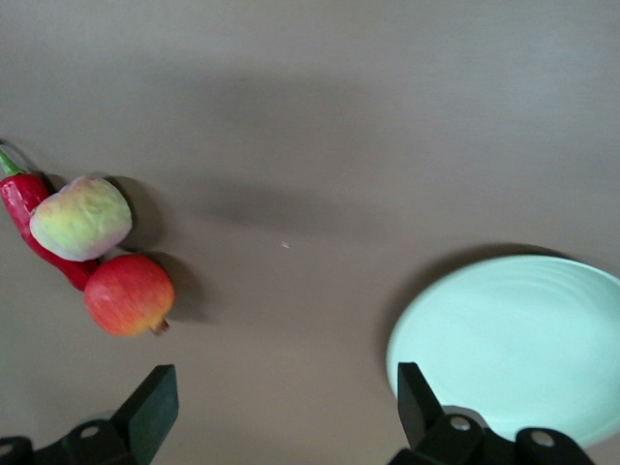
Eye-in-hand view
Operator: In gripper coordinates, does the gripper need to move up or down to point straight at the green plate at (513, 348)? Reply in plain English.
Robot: In the gripper's frame, pointing straight at the green plate at (513, 348) requires the gripper to move down.
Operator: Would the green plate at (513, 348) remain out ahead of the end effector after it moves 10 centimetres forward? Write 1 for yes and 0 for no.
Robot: 1
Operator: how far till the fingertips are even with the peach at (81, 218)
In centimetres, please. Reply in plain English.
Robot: In the pointing direction, the distance still to close between the jaws and the peach at (81, 218) is 15.6 centimetres.
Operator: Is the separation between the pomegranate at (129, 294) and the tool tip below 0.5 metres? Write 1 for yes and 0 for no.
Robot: 1
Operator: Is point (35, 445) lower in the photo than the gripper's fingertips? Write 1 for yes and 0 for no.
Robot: 1.
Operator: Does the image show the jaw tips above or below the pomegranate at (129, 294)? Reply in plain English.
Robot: In the image, the jaw tips are below the pomegranate at (129, 294).
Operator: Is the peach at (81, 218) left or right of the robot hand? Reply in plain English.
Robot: Compared with the jaws, the peach at (81, 218) is off to the left.
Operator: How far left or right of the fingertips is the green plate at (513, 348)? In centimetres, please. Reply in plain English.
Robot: Compared with the fingertips, the green plate at (513, 348) sits off to the side by 20.2 centimetres right.
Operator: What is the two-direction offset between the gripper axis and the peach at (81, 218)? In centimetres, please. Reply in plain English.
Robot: Aligning the claw with the peach at (81, 218) in the tool frame takes 18.0 centimetres left and 5.5 centimetres up.
